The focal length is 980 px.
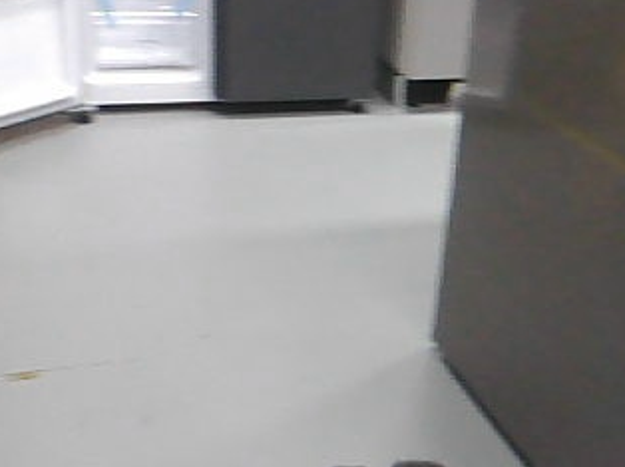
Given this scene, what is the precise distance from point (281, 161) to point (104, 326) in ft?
2.958

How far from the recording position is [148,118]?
2.829 m

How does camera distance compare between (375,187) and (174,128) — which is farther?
(174,128)

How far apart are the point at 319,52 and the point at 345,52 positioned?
0.081 m

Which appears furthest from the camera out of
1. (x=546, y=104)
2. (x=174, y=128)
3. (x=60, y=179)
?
(x=174, y=128)

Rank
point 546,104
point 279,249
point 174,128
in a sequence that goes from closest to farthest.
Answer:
point 546,104, point 279,249, point 174,128

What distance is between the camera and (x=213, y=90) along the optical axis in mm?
2915

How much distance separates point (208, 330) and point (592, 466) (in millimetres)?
771

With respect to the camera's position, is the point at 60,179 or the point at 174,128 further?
the point at 174,128

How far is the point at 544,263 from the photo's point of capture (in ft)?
4.717

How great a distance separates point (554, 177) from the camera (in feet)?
4.564

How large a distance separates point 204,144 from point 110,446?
1.281m

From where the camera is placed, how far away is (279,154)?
2.653m

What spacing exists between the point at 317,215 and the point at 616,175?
1134 mm

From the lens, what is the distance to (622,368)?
1.285 metres

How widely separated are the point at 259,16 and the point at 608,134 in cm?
169.4

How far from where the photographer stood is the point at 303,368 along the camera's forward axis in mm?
1746

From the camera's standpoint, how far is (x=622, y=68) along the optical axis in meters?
1.222

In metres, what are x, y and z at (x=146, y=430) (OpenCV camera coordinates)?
(-0.263, 0.314, 1.574)

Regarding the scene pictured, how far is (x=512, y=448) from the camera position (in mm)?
1576

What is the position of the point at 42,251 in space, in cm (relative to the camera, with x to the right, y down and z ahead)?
(-55.7, 3.9, 208.9)

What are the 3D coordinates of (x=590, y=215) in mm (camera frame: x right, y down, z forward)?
(378, -24, 1320)

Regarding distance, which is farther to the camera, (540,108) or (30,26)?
(30,26)
